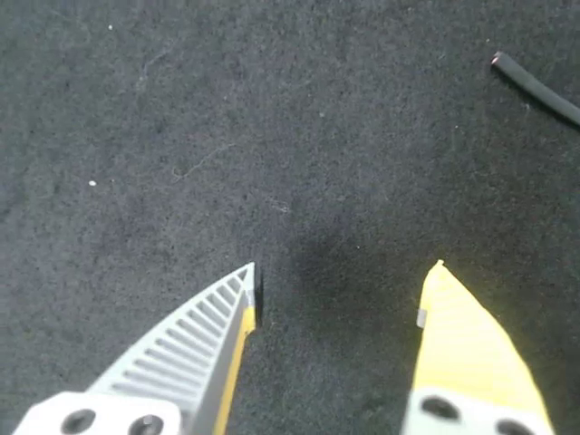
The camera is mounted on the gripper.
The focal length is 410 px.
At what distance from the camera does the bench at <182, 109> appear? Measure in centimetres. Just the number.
14

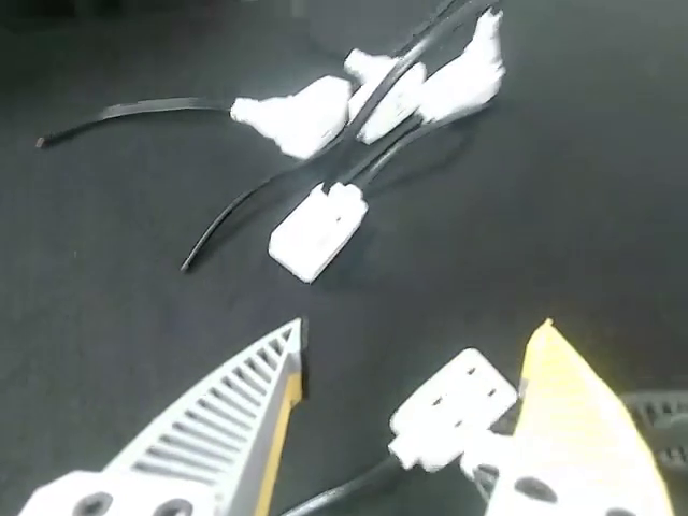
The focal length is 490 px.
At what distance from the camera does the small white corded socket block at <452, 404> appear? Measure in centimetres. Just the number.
21

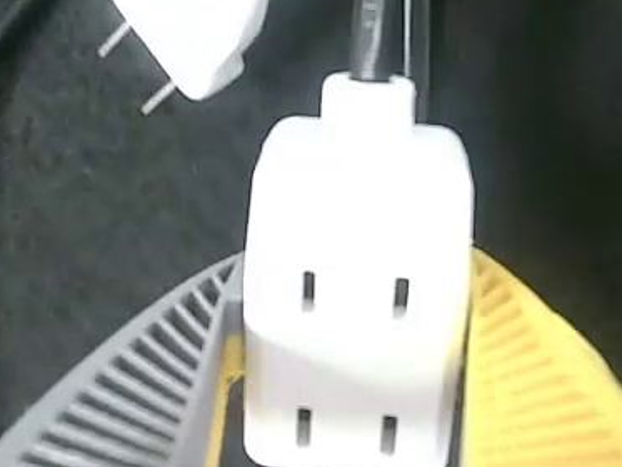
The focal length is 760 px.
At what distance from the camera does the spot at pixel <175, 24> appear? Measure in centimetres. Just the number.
12

